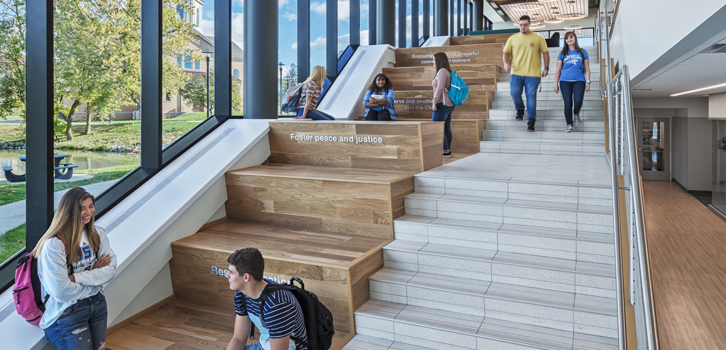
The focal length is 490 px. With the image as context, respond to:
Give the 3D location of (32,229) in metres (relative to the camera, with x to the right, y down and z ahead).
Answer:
(-2.31, 0.38, 3.40)

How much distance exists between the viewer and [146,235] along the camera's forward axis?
3688 mm

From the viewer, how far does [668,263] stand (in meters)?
10.0

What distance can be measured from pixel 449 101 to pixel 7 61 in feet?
14.2

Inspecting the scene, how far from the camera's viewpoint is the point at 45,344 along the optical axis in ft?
9.65

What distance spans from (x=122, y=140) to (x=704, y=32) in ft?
18.5

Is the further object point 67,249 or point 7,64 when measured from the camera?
point 7,64

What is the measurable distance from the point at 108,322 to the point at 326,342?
1732mm

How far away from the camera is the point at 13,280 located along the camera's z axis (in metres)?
3.24

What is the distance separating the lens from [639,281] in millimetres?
2055

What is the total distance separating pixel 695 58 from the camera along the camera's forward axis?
4.07 meters

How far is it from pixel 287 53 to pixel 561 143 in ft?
12.8

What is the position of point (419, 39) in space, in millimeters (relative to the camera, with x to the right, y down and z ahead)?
(1490, -3590, 12953)

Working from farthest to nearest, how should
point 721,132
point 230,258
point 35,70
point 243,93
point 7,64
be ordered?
point 721,132 > point 243,93 > point 7,64 > point 35,70 > point 230,258

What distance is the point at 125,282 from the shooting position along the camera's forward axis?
3500 mm

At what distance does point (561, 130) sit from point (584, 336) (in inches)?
159

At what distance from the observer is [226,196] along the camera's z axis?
4.68 metres

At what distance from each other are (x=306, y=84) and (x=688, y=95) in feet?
29.4

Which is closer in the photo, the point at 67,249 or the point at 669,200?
the point at 67,249

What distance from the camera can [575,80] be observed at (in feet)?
19.7

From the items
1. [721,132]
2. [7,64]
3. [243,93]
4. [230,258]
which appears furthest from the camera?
[721,132]

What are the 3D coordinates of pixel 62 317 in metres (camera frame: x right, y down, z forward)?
(-1.68, 0.80, 2.73)

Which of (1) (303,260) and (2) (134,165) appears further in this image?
(2) (134,165)
